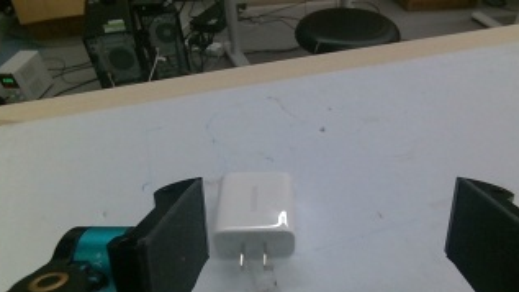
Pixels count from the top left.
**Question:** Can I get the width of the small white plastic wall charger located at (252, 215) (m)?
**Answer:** roughly 0.042 m

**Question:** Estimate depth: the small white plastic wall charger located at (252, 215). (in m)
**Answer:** Somewhere near 0.204 m.

